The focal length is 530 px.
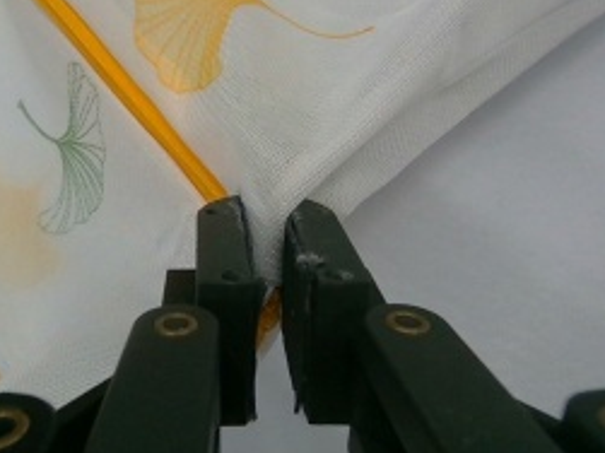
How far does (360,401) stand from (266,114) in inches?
3.34

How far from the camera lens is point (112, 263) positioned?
156 millimetres

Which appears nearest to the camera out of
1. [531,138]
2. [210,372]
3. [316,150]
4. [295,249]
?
[210,372]

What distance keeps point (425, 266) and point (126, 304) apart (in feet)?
0.28

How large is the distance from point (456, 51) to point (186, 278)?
0.313 ft

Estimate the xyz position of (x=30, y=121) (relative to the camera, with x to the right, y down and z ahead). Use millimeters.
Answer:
(-98, -38, 177)

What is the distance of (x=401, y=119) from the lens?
142 mm

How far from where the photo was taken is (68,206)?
0.537 feet

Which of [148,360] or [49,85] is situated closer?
[148,360]

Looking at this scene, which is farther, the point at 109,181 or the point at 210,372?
the point at 109,181

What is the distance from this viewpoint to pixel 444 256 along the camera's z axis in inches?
5.84

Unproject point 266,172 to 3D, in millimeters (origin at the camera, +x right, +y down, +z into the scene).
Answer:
(-9, -13, 123)

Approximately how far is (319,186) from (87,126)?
9.2 centimetres

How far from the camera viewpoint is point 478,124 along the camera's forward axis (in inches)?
6.14

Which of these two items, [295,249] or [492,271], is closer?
[295,249]

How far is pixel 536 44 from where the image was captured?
157mm

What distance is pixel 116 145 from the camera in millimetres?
167

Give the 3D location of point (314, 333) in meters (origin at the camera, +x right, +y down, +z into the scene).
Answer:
(0.002, 0.016, 0.079)

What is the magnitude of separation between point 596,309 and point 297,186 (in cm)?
8.3

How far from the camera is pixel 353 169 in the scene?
0.445ft

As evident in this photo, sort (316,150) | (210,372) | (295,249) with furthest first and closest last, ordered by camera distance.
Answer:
1. (316,150)
2. (295,249)
3. (210,372)

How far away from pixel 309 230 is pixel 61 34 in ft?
0.45

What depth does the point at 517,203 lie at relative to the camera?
5.94 inches
